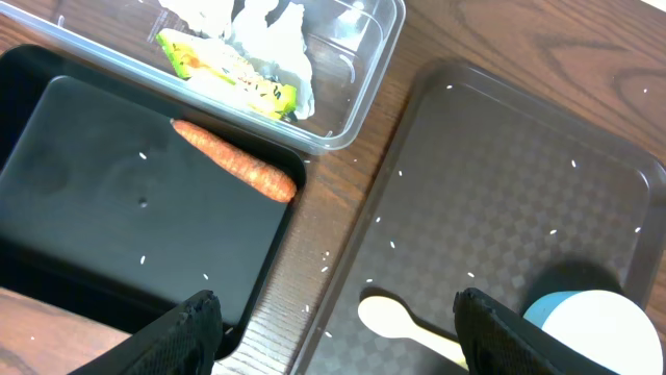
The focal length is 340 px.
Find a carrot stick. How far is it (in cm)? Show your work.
Position in the image: (260, 175)
Opposite edges: (172, 122), (293, 195)
Span in pixels = sqrt((293 - 172)^2 + (195 - 122)^2) = 141 px
Physical span ≈ 13.3 cm
Depth = focal length * physical span / span in pixels = 340 * 13.3 / 141 = 32.1 cm
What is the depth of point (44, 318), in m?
0.297
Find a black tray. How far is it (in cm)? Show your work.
Position in the image: (117, 197)
Opposite edges: (76, 313), (162, 96)
Span in pixels = sqrt((162 - 76)^2 + (313 - 96)^2) = 233 px
Physical span ≈ 19.9 cm
Depth = focal length * physical span / span in pixels = 340 * 19.9 / 233 = 29.0 cm
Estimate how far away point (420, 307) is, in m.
0.328
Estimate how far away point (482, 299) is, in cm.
8.5
